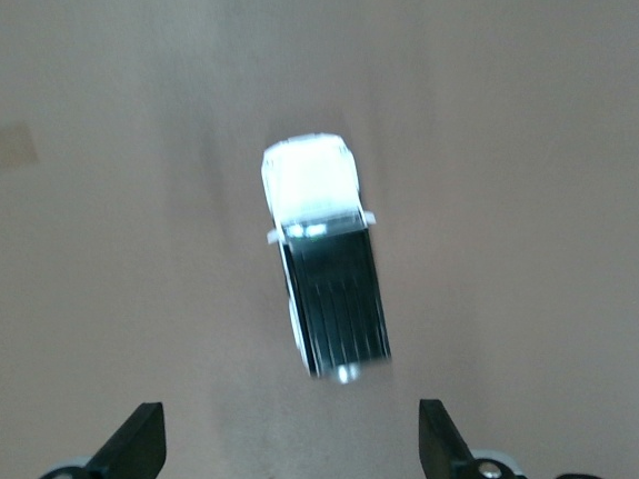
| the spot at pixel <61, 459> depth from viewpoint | 261 mm |
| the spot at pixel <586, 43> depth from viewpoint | 263 mm |
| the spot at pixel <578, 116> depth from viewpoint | 267 mm |
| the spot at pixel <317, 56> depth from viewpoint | 251 mm |
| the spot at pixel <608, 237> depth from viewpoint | 275 mm |
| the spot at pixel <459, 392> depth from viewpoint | 277 mm |
